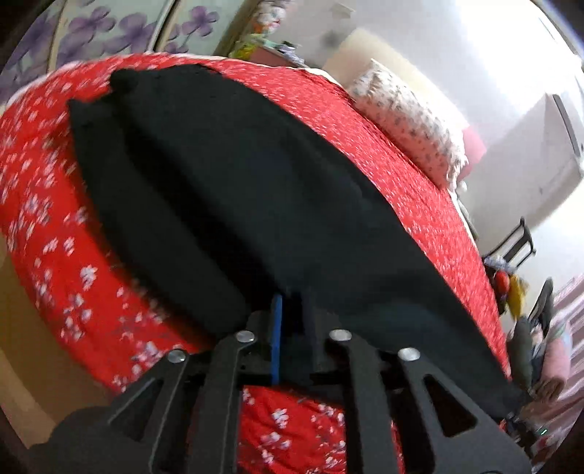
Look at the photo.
Is it the spot at x=434, y=104 or the spot at x=430, y=257 that's closer to the camera?
the spot at x=430, y=257
Does the spot at x=168, y=157 sit beyond the 5.1 cm mark from the camera?
yep
The spot at x=128, y=303 is it farther from camera than the spot at x=387, y=123?
nope
